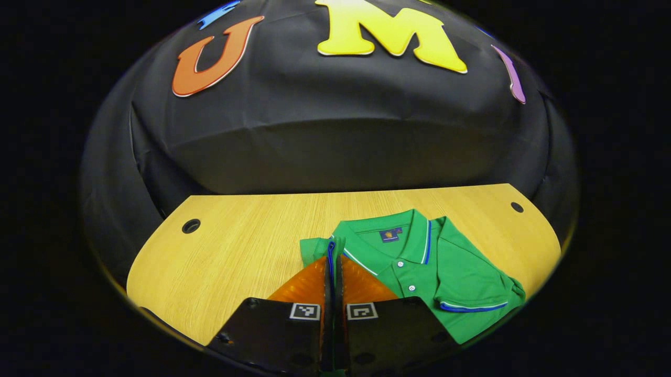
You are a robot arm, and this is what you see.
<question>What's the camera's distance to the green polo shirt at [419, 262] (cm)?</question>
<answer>17.5 cm</answer>
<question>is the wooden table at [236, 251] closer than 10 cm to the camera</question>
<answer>no</answer>
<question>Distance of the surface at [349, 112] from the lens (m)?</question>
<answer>0.259 m</answer>
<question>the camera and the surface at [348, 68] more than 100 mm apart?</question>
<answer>yes</answer>
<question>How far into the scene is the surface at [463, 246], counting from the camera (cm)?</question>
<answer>17.7 cm</answer>
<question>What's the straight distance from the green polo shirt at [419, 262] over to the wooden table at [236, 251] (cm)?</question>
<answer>25.9 cm</answer>
